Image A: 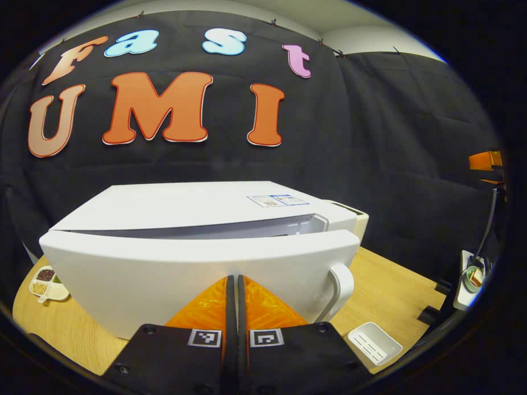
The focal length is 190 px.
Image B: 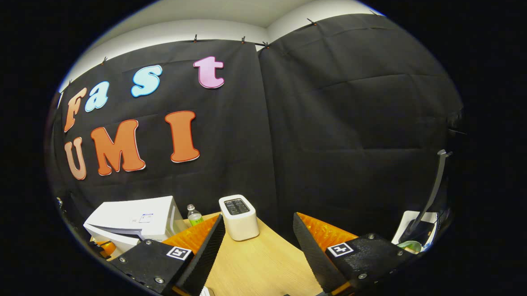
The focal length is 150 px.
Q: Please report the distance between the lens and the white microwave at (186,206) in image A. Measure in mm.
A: Approx. 217 mm.
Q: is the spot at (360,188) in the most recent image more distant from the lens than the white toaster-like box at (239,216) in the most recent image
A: Yep.
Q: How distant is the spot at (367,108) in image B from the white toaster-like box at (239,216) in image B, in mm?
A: Approx. 742 mm.
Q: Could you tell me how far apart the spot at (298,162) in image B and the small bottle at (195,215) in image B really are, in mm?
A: Approx. 646 mm.
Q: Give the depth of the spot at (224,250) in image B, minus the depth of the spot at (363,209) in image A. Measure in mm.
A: -519 mm.
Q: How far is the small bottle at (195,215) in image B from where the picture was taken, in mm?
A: Approx. 460 mm.
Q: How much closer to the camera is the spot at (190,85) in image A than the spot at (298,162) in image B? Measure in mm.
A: 348 mm.
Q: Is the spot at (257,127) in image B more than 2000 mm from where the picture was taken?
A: Nope.
